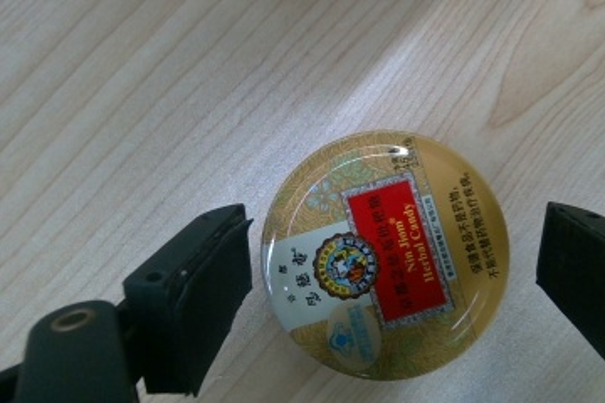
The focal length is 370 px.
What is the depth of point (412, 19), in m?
0.13
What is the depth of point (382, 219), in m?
0.10
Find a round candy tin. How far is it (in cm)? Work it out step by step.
Position in the image: (387, 247)
Endpoints: (385, 131), (385, 378)
Span in pixels = 378 - 131 = 247 px
Actual span: about 6.9 cm
Depth = focal length * actual span / span in pixels = 370 * 6.9 / 247 = 10.3 cm
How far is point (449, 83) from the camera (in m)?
0.13
